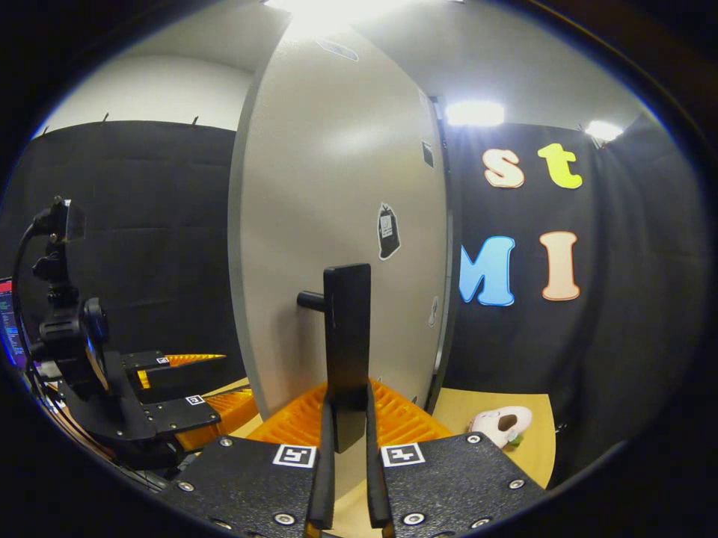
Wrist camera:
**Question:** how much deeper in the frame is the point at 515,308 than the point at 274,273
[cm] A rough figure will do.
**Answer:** ~61 centimetres

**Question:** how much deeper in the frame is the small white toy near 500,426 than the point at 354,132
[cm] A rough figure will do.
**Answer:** ~21 centimetres

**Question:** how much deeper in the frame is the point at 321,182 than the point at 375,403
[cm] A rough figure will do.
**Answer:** ~2 centimetres

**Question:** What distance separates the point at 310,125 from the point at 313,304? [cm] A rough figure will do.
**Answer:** ~12 centimetres

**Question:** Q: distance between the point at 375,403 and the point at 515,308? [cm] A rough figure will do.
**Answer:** ~83 centimetres

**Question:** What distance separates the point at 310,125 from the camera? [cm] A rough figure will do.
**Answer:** ~12 centimetres

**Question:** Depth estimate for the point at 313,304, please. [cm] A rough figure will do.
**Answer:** ~12 centimetres

